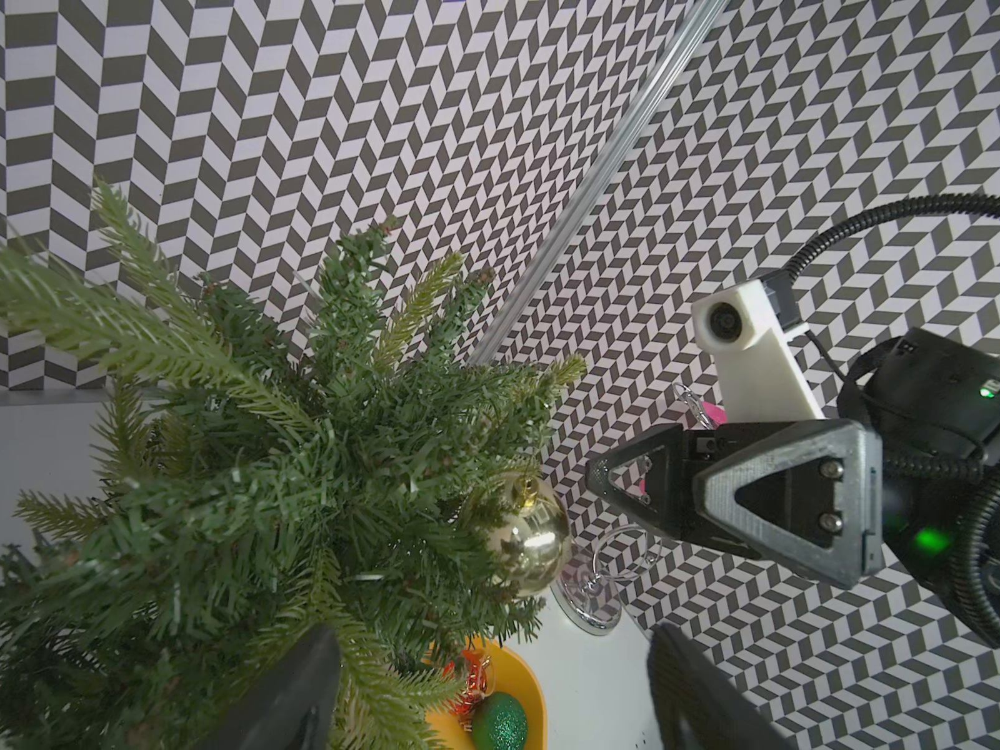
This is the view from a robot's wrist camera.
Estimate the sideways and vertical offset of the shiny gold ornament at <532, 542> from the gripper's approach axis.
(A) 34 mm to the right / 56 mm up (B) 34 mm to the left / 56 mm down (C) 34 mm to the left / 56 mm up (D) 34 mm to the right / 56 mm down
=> D
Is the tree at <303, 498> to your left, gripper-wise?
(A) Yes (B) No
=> A
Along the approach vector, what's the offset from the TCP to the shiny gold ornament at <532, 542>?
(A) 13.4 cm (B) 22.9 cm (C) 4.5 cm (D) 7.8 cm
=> D
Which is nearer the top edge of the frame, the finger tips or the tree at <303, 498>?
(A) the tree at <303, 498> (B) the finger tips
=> A
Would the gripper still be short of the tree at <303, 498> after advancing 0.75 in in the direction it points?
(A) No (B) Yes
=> B
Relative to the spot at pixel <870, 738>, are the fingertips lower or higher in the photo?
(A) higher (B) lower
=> A
